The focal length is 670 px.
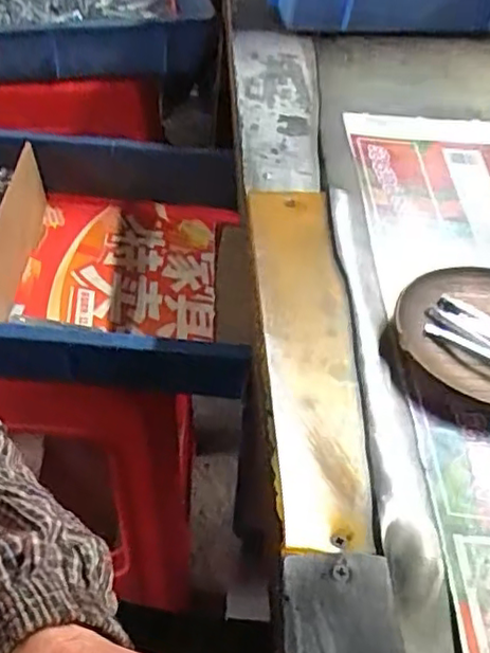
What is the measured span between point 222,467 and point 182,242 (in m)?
0.491

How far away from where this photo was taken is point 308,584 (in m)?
0.291

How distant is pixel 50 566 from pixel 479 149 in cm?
47.4

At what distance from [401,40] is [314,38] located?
3.94 inches

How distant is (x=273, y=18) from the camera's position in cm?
74.7

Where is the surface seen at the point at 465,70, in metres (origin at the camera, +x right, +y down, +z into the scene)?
(0.206, -0.239, 0.705)

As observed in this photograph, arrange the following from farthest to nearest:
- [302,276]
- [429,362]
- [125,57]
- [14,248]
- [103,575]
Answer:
[125,57] > [14,248] > [302,276] > [429,362] > [103,575]

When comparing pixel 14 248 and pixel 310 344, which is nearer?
pixel 310 344

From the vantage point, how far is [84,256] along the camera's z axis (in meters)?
0.694

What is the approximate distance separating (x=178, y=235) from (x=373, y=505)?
46.9 centimetres

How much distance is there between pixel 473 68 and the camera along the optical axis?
704 mm

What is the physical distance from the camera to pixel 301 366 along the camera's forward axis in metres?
0.393

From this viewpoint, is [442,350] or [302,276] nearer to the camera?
[442,350]

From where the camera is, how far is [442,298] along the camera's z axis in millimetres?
433

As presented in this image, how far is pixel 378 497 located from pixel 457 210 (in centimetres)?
26.1

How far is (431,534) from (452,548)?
0.011m

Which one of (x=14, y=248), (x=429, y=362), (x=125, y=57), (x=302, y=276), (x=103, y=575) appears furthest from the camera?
(x=125, y=57)

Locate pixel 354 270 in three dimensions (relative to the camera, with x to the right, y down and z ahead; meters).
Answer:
(0.071, -0.035, 0.467)

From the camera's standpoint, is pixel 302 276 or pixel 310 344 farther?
pixel 302 276

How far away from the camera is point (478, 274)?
1.476 feet

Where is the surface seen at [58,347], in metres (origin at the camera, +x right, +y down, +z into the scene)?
(-0.147, 0.017, 0.519)

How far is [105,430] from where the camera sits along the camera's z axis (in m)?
0.628

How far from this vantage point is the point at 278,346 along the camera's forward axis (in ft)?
1.320
